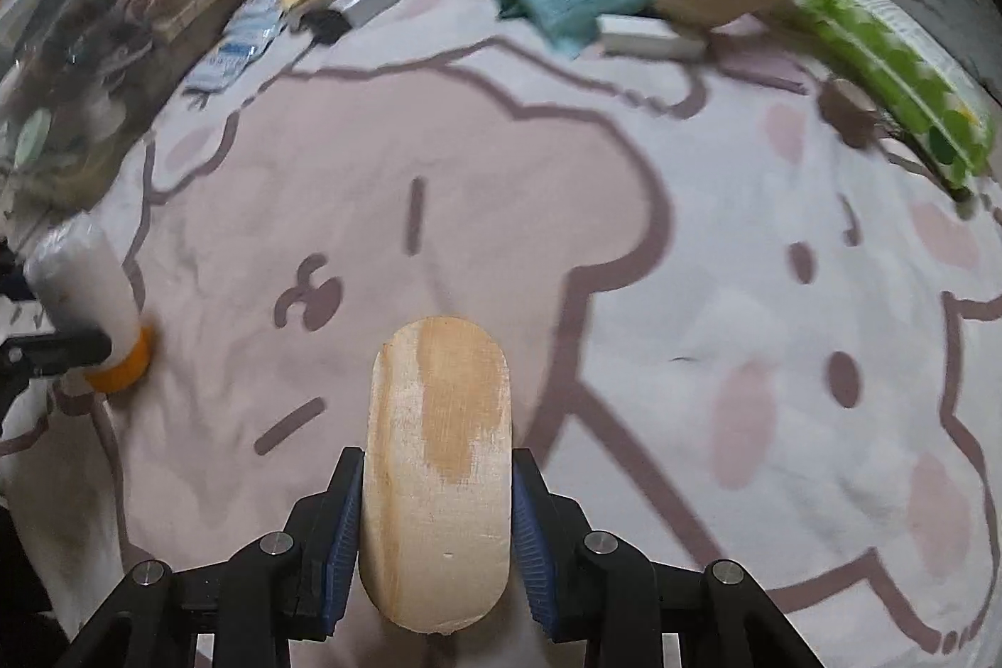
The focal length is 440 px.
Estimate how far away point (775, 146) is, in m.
0.159
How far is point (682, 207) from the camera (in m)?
0.160
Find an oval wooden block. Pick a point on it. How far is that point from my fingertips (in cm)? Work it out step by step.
Where the fingertips would meet: at (442, 470), depth ≈ 12.9 cm
Oval wooden block: at (437, 465), depth ≈ 10.4 cm
Ahead = object depth − fingertip depth = 10.4 − 12.9 = -2.5 cm
Right of the fingertips ≈ -0.1 cm
Down from the fingertips ≈ -0.9 cm
Total distance = √(ahead² + right² + down²) = √((-2.5)² + (-0.1)² + (-0.9)²) = 2.7 cm
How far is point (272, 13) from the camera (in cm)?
30.0
